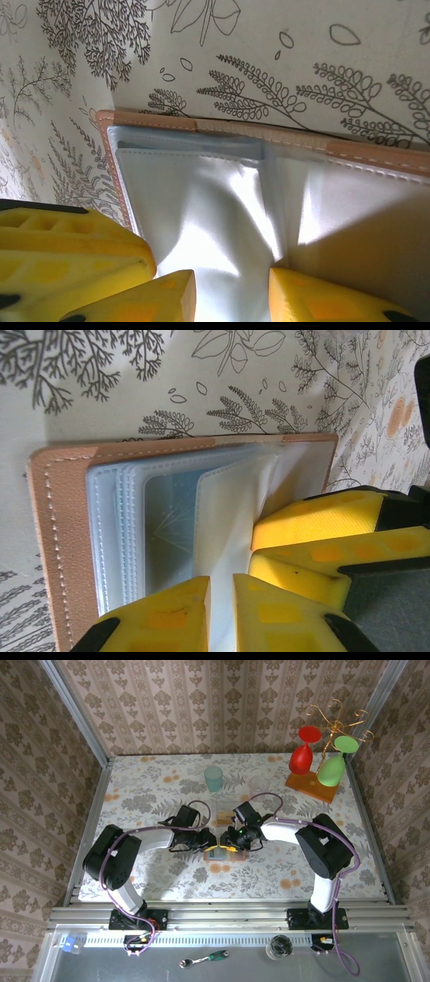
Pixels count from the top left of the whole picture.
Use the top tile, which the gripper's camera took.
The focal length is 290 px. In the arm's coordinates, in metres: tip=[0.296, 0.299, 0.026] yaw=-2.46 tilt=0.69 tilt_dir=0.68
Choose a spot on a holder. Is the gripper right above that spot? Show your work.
Holder: pixel (372, 156)
Where the gripper would land: (247, 268)
Offset right in the image ≈ 0.031 m
Offset up in the image ≈ 0.048 m
Image right, in the arm's axes = (cos(yaw), sin(yaw)) = (cos(-2.46), sin(-2.46)) = (-0.777, -0.630)
Image up, in the arm's axes = (-sin(yaw), cos(yaw)) = (0.630, -0.777)
Move = offset right × image right + offset up × image up = 0.031 × (-0.777, -0.630) + 0.048 × (0.630, -0.777) = (0.006, -0.057) m
Target = tip + move = (0.296, 0.299) + (0.006, -0.057) = (0.302, 0.242) m
Distance to move = √(0.006² + (-0.057)²) = 0.057 m
Lined up (within 0.02 m)? 0.057 ≥ 0.02, so no
